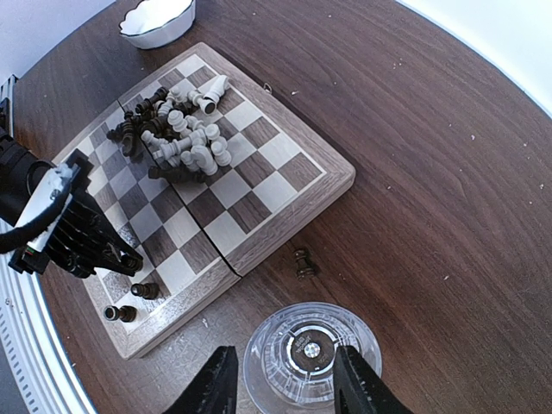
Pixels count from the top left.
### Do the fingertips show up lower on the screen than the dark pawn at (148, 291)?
Yes.

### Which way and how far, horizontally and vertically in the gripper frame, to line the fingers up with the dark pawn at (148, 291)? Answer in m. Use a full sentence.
The in-plane displacement from the gripper axis to the dark pawn at (148, 291) amounts to 0.118 m left and 0.076 m down.

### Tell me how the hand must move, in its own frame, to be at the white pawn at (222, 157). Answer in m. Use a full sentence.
The end effector reaches the white pawn at (222, 157) with its fingertips after moving 0.057 m left, 0.019 m up and 0.204 m forward.

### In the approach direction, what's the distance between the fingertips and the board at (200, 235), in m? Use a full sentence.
The forward offset of the board at (200, 235) from the gripper's fingertips along the gripper's axis is 0.163 m.

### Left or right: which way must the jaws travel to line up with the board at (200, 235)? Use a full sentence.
Measured against the claw, the board at (200, 235) lies left.

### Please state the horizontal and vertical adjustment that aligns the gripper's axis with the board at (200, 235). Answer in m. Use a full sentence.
The alignment correction needed for the board at (200, 235) in the end effector's frame is 0.075 m left and 0.042 m down.

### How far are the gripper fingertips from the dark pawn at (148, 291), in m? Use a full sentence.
Distance from the claw tips to the dark pawn at (148, 291) is estimated at 0.184 m.

